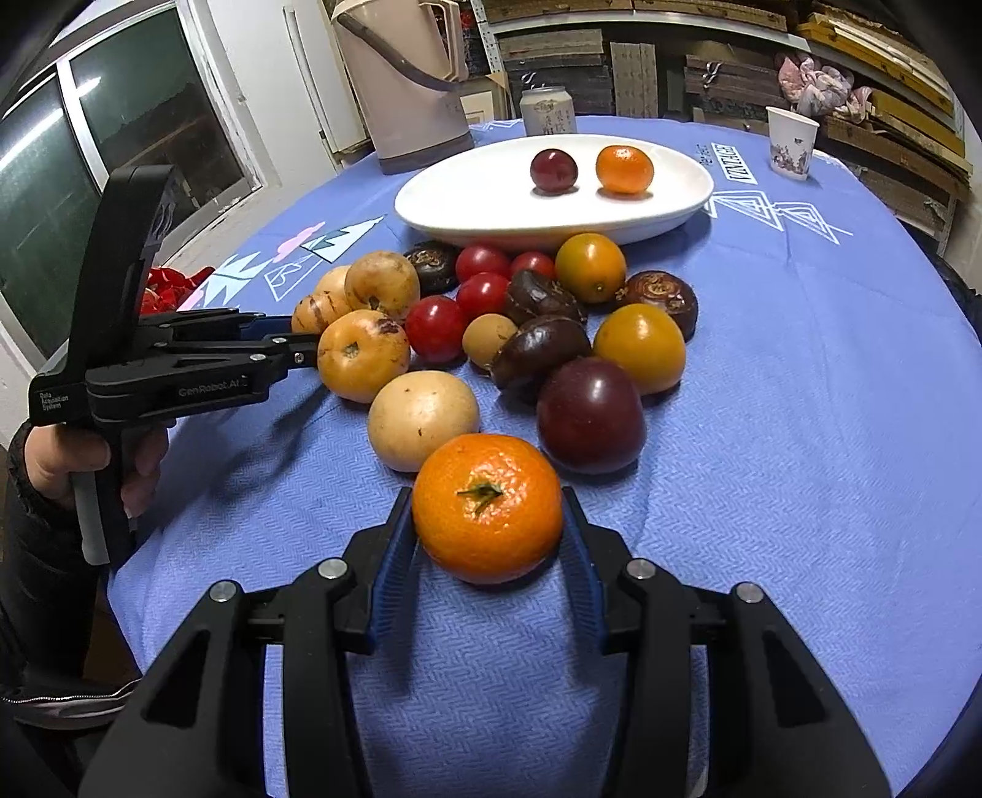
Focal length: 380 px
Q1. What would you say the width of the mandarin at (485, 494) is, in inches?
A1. 1.7 in, roughly.

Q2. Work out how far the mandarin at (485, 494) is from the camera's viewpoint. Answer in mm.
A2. Somewhere near 97 mm.

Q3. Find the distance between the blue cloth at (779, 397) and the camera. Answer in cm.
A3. Its depth is about 12.9 cm.

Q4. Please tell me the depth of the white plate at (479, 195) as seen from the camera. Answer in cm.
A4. 31.3 cm or so.

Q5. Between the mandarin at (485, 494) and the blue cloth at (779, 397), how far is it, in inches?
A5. It comes to 5.4 in.

